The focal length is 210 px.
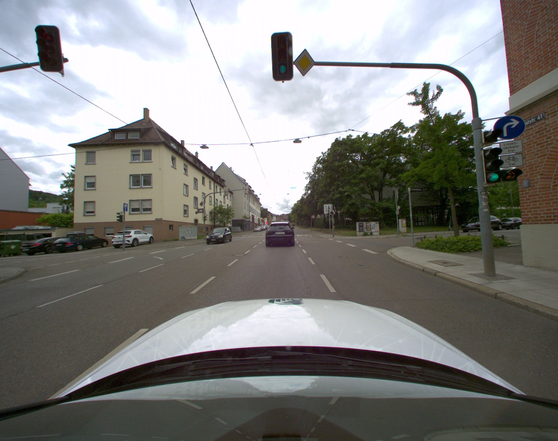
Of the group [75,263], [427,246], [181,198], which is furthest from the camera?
[181,198]

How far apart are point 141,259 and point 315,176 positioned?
2694 cm

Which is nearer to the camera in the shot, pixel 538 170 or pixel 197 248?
pixel 538 170

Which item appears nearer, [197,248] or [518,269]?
[518,269]

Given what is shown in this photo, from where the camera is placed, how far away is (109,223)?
2338 centimetres

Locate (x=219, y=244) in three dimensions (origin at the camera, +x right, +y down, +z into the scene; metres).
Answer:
(-5.48, 2.13, 18.13)

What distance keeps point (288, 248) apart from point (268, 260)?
14.3 ft

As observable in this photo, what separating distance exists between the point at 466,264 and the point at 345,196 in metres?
22.3

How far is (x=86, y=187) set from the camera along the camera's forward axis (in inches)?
937

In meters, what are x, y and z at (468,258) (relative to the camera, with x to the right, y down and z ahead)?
(6.08, 1.27, 6.83)

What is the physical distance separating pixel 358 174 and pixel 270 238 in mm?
19185

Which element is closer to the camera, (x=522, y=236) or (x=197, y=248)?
(x=522, y=236)

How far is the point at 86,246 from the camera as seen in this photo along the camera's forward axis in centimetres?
1991

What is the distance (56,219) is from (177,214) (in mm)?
18609

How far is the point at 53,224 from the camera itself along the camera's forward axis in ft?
97.8

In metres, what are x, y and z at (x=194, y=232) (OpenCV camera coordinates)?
(-10.62, 1.56, 25.21)

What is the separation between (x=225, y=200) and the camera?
49.0 m

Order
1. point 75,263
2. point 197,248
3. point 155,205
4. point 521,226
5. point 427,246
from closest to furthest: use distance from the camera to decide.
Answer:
point 521,226 → point 427,246 → point 75,263 → point 197,248 → point 155,205

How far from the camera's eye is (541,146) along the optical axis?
16.9 ft

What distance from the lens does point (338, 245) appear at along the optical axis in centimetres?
1327

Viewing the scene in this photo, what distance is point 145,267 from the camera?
8233mm

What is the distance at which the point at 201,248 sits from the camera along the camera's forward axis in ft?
47.4

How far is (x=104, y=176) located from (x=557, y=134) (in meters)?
32.6
